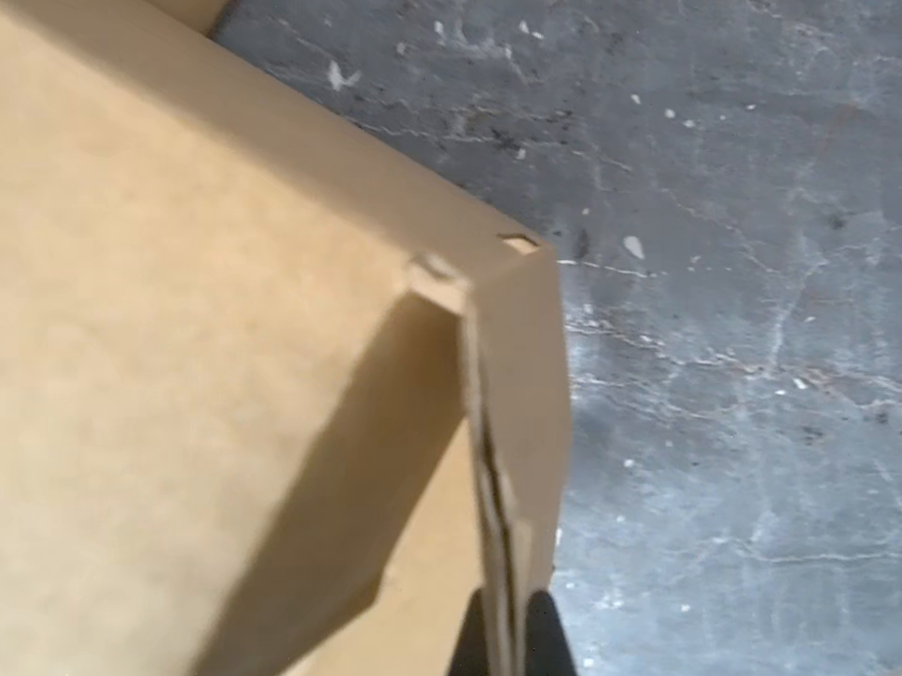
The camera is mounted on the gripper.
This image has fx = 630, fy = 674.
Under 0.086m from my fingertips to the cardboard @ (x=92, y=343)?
Yes.

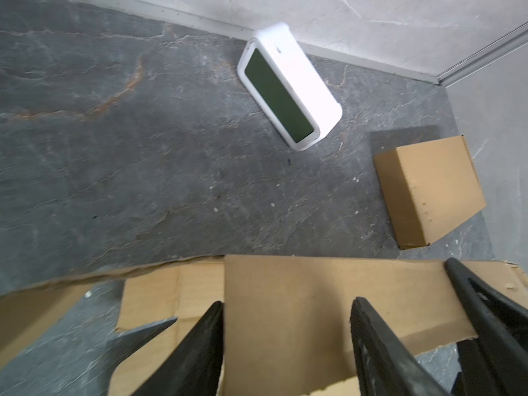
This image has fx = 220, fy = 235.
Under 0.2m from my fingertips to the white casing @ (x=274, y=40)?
No.

